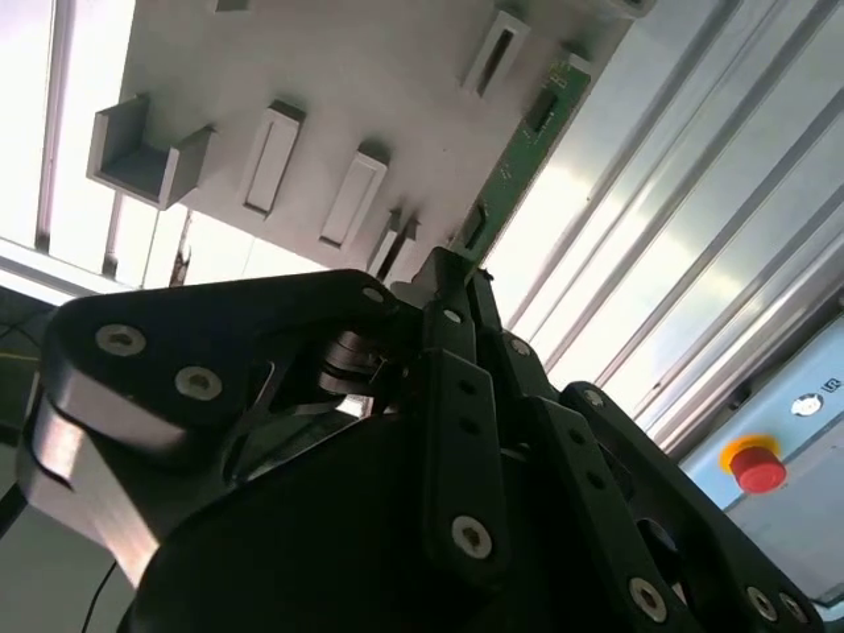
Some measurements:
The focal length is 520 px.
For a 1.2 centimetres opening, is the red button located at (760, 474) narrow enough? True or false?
False.

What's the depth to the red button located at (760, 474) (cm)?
32.2 centimetres.

